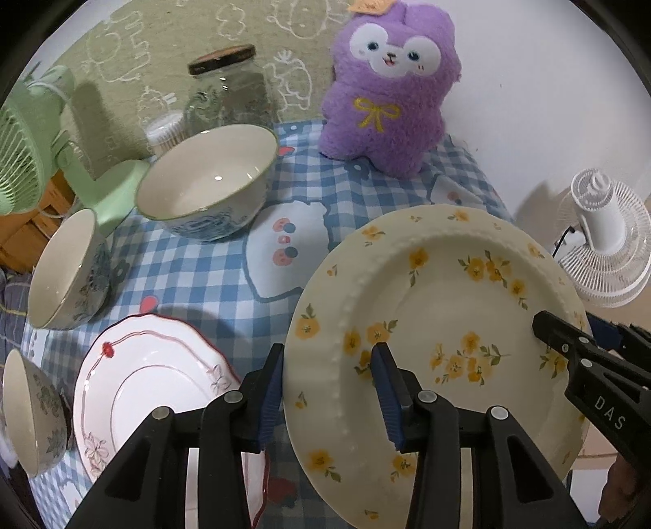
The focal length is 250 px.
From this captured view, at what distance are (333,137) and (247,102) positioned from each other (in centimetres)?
10.0

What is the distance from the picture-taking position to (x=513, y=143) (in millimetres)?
307

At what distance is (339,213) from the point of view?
219mm

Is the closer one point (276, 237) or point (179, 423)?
point (179, 423)

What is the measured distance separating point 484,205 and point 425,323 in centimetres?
17.8

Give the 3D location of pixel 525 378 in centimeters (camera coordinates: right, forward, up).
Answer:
(12.7, 11.6, -6.0)

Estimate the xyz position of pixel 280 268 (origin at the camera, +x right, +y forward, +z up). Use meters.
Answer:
(-0.037, 0.194, 0.012)

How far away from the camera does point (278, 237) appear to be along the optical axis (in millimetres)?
208

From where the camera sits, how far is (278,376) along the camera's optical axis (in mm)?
97

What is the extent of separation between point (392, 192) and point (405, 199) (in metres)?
0.015

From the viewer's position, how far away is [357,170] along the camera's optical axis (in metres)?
0.249

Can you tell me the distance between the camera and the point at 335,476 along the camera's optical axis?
0.274ft

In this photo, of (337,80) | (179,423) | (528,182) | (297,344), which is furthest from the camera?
(528,182)

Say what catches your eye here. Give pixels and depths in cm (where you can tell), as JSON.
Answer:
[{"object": "large blue-patterned bowl", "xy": [207, 179], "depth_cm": 20.4}, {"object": "green fan", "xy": [24, 142]}, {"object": "purple plush toy", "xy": [390, 89], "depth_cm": 17.4}, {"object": "smaller bowl", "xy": [65, 268]}, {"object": "glass jar", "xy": [228, 89]}]

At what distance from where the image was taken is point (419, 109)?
186 mm

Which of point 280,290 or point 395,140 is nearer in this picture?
point 280,290

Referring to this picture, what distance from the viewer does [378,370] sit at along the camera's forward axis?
102 millimetres

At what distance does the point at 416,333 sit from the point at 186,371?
0.151 meters
